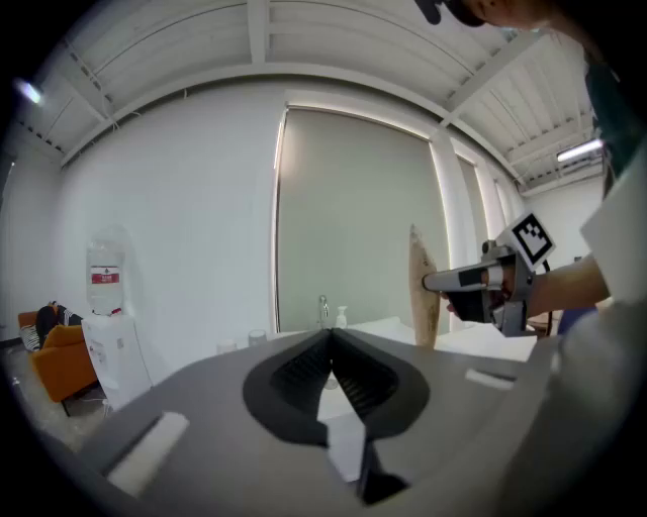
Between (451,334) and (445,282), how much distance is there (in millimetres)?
1390

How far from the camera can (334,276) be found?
0.955 metres

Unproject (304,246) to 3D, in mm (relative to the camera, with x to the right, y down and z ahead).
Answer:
(-127, -64, 938)

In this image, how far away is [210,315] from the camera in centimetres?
65.9

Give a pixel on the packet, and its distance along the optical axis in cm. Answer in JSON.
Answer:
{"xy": [421, 293], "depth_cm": 19.8}

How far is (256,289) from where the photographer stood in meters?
0.717

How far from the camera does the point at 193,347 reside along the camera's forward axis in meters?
0.617

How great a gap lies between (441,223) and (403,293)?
0.777m

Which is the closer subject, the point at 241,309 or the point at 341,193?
the point at 241,309

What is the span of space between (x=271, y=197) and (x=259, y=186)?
0.313 ft

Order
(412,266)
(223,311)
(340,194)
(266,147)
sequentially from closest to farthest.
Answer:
(412,266) < (223,311) < (266,147) < (340,194)

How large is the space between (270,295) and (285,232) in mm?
390

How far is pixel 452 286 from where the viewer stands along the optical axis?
6.46 inches

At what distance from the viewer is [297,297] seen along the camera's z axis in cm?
90.0

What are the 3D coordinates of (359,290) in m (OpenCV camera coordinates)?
(0.226, 0.220, 0.979)

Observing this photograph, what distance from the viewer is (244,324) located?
68.8cm

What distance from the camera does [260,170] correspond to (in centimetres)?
77.3

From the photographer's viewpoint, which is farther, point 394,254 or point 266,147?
point 394,254
